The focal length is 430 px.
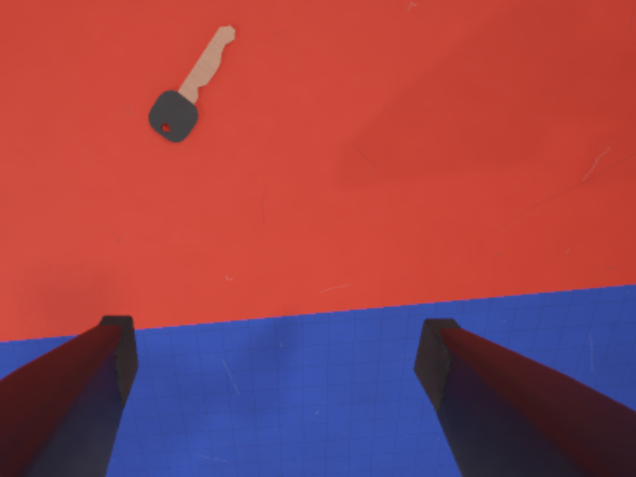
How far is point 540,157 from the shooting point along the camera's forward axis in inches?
8.83

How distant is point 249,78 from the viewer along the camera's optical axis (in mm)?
185

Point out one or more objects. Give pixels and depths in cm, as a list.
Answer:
- key (184, 99): 17.9 cm

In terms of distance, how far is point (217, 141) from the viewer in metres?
0.19

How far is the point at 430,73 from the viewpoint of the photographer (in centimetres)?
20.0

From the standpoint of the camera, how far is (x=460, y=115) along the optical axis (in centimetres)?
20.9

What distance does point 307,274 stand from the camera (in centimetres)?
22.3

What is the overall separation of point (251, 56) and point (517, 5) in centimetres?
10.8

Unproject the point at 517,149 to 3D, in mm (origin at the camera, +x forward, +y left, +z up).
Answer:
(221, -87, 39)

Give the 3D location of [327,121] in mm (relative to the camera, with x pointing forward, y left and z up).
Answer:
(198, -2, 50)

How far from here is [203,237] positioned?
0.20 metres

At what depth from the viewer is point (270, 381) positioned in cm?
24.3
